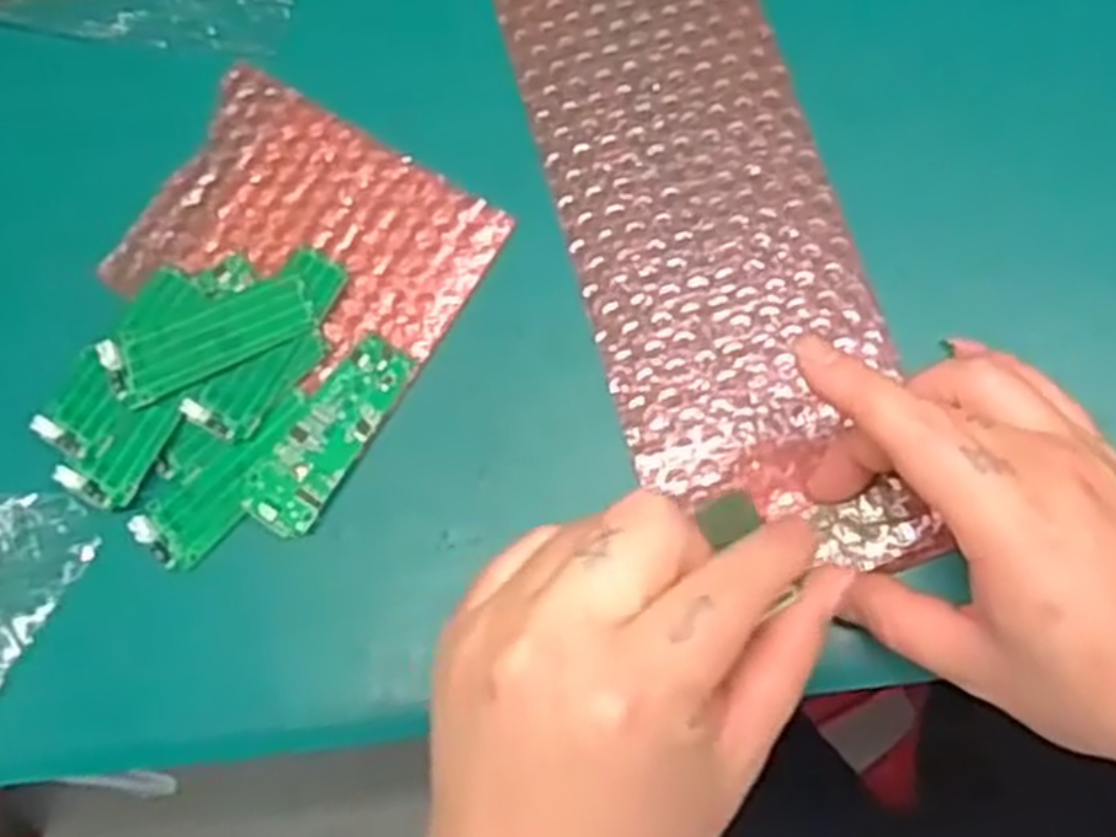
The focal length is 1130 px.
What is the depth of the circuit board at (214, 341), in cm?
40.6
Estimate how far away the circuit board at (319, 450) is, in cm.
40.0
